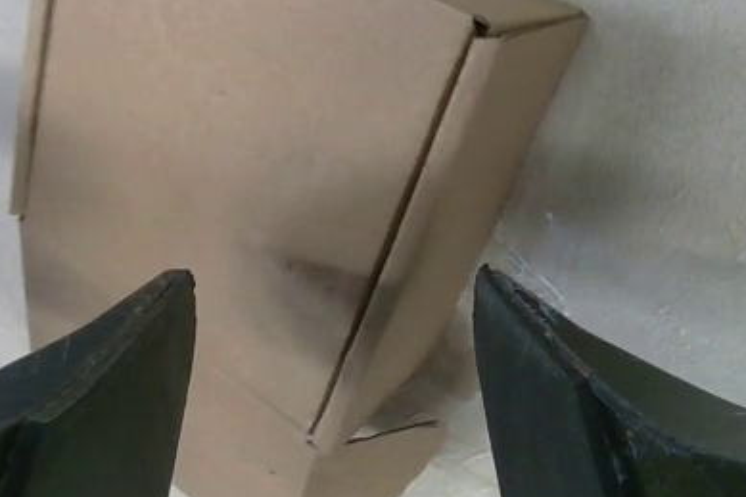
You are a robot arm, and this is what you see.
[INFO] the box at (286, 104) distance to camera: 5.9 inches
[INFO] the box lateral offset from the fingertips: left 0.3 inches
